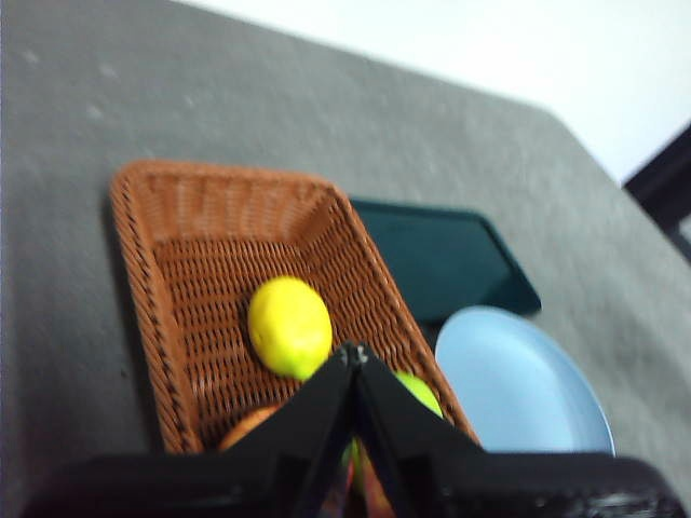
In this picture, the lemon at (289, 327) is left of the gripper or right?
Left
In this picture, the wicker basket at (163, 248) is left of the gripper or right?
Left
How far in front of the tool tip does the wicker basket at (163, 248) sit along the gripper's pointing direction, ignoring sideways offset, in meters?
0.242 m
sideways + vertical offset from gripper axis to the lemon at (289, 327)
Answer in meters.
Left by 0.042 m; down by 0.085 m
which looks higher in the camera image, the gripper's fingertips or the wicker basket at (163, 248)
The wicker basket at (163, 248)
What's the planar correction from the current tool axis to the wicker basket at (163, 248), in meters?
Left by 0.146 m; down by 0.052 m
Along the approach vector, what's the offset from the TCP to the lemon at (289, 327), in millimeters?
174 mm
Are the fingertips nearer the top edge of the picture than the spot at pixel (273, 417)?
Yes
